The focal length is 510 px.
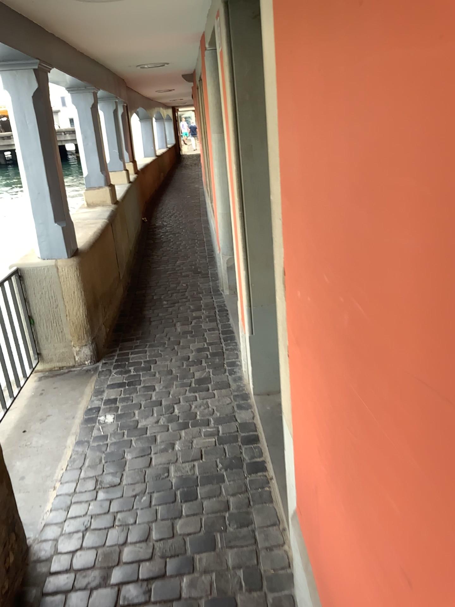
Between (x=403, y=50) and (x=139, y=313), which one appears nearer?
(x=403, y=50)

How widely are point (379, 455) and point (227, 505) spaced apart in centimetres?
153

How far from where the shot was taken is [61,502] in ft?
7.17

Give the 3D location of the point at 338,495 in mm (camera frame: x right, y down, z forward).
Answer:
(208, 368, 936)

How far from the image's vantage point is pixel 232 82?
7.66 ft

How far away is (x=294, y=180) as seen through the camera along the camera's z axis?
41.2 inches

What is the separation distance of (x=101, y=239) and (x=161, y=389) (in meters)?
1.48

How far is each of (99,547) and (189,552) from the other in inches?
13.9

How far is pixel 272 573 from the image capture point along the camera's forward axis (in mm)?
1729

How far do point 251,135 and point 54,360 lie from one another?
2.06 meters

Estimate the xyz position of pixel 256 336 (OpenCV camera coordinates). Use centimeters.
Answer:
(17, 22, 284)

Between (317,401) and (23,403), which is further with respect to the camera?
(23,403)

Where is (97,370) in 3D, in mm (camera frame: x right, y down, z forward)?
(-865, 489, 3381)

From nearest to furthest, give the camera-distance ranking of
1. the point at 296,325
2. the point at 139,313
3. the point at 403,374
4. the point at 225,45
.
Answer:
the point at 403,374 → the point at 296,325 → the point at 225,45 → the point at 139,313

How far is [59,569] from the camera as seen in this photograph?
184 cm

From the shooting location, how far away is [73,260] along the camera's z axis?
3318mm

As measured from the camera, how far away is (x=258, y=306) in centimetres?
275

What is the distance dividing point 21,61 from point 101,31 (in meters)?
0.57

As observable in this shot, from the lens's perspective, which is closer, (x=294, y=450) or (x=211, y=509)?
(x=294, y=450)

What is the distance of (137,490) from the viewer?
219 centimetres

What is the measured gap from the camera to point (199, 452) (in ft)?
7.91

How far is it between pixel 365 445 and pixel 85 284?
3.05m

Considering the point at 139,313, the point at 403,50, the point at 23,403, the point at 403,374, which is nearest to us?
the point at 403,50
